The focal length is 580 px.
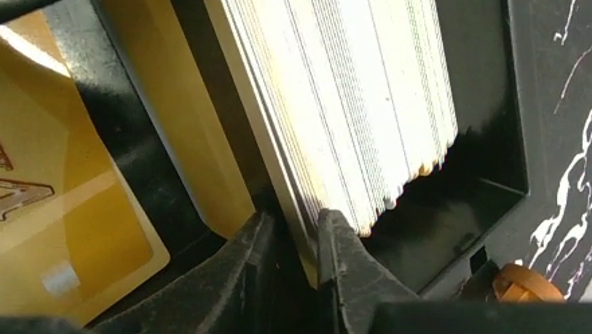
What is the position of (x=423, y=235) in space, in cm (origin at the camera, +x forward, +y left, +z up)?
(17.4, -3.9, -2.1)

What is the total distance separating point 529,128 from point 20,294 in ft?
0.504

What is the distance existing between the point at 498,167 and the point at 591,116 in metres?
0.198

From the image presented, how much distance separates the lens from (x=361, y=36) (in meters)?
0.147

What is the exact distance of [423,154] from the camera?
17.3 centimetres

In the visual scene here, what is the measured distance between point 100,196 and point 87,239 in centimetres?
1.3

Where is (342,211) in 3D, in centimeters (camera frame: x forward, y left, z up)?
(15.3, -1.3, -1.2)

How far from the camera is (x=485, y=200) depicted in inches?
7.20

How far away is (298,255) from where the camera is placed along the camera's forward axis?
151 millimetres

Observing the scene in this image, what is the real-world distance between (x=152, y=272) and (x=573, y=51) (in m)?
0.253

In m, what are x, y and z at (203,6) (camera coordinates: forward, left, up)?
(0.123, 0.019, 0.034)

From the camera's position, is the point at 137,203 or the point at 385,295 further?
the point at 137,203

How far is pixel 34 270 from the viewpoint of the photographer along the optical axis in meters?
0.160

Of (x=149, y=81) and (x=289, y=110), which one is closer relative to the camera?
(x=289, y=110)

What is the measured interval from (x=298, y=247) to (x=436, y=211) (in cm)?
5.5

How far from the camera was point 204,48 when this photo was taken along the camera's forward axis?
13.2 cm

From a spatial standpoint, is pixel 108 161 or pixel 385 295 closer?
pixel 385 295

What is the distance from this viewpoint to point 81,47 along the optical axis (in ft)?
0.501

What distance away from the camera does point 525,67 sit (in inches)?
6.66

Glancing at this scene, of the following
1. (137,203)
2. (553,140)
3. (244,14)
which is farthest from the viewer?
(553,140)

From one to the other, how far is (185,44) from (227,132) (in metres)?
0.024

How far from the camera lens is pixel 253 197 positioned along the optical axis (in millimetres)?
155

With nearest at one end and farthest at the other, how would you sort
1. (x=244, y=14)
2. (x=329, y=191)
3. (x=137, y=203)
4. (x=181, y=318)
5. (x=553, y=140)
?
(x=181, y=318) → (x=244, y=14) → (x=329, y=191) → (x=137, y=203) → (x=553, y=140)
